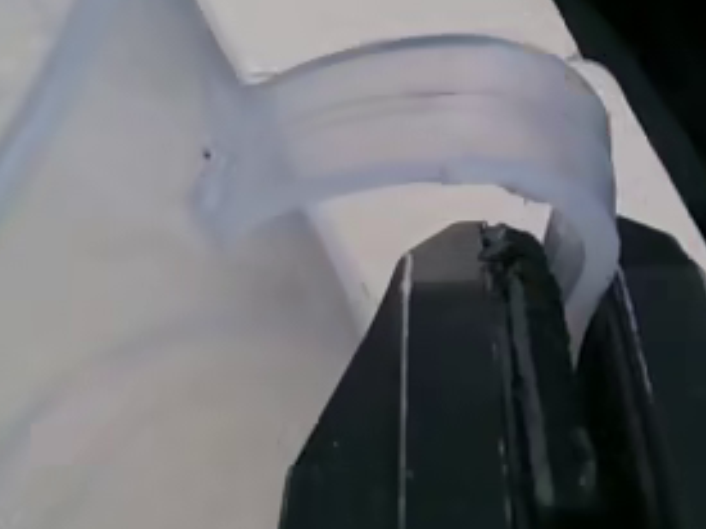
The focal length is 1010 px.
Q: For the log: distance between the surface at (414,417) and the surface at (576,191)?
1: 22 millimetres
2: 5 millimetres
3: 2 millimetres
4: 10 millimetres
A: 1
Q: What's the z-distance of the surface at (640,245) from the camera?
1: 26 millimetres
2: 44 millimetres
3: 74 millimetres
4: 123 millimetres
A: 3
Q: Tell me how far into the scene the surface at (383,80) sits, measured from the camera.
1: 78 millimetres
2: 42 millimetres
A: 1
Q: What's the distance to the surface at (414,417) from the camera position?
1: 27 millimetres
2: 41 millimetres
3: 18 millimetres
4: 63 millimetres
A: 4
Q: Estimate the distance between the camera and the surface at (491,358).
1: 92 millimetres
2: 65 millimetres
A: 2
